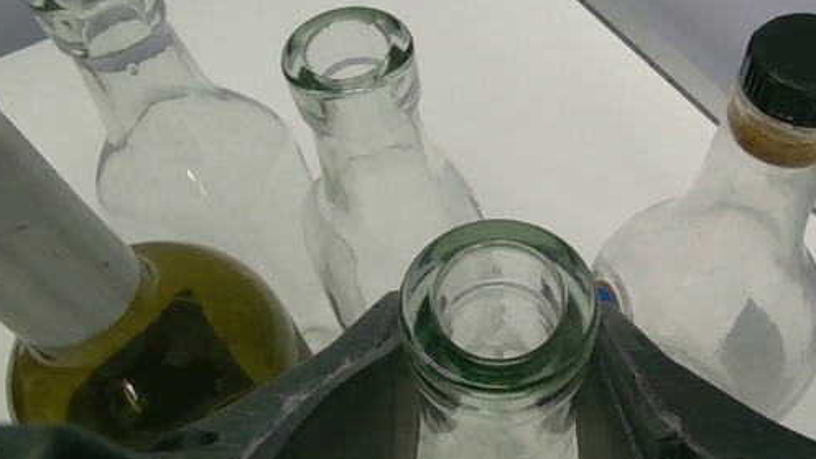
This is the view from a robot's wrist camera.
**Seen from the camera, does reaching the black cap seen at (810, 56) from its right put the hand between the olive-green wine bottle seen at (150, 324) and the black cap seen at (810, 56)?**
no

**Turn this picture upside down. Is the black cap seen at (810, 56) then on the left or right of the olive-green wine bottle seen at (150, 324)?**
left

